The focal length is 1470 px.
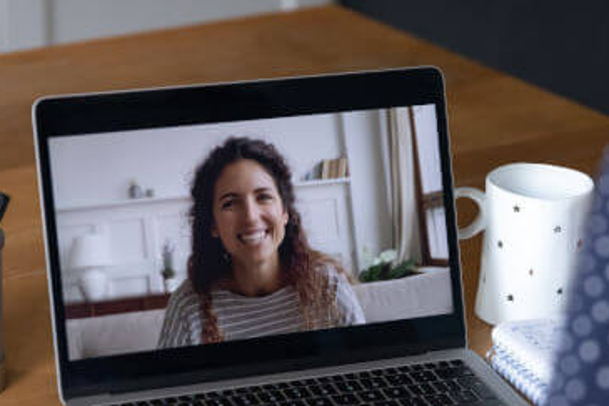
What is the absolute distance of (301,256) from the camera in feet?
3.76

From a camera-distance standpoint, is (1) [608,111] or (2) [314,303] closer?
(2) [314,303]

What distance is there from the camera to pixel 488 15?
125 inches

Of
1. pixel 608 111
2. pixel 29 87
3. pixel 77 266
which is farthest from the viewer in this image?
pixel 608 111

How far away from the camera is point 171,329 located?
1.11m

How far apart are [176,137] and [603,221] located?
50 centimetres

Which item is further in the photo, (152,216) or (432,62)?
(432,62)

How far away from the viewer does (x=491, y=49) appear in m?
3.18

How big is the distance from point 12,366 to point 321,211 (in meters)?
0.27

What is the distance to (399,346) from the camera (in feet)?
3.84

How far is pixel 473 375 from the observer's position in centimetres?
116

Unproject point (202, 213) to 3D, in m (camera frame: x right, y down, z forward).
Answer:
(-0.08, 0.01, 1.13)

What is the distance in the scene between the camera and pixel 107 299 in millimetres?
1107

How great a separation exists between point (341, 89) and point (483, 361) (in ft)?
0.81

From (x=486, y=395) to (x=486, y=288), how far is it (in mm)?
153

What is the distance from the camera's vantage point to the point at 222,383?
1126 mm

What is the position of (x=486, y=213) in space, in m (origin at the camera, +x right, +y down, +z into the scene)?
(0.16, 0.01, 1.27)

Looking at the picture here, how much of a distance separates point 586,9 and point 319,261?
1.91 m

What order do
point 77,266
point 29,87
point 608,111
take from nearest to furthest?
point 77,266 → point 29,87 → point 608,111

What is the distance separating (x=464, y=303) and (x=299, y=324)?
0.58 ft

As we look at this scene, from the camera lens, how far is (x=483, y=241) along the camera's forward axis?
4.37 ft

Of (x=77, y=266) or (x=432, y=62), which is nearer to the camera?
(x=77, y=266)

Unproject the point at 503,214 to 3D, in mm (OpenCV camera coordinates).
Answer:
(169, 10, 1244)
